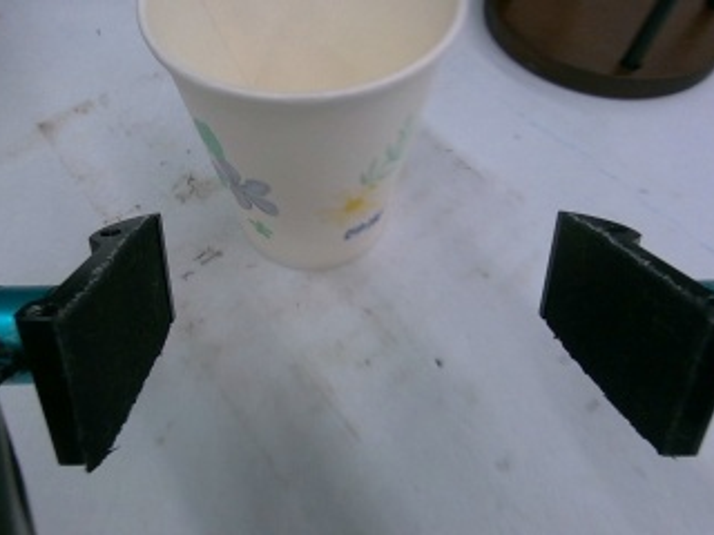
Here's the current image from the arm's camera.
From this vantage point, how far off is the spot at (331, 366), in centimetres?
14.6 centimetres or so.
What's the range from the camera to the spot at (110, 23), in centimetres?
Around 22.4 centimetres.
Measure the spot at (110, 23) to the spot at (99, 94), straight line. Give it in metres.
approx 0.051 metres
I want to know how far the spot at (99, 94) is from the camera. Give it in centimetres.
Its depth is about 19.9 centimetres.
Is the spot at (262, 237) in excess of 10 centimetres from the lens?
Yes.
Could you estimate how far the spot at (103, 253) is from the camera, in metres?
Its depth is about 0.082 metres.
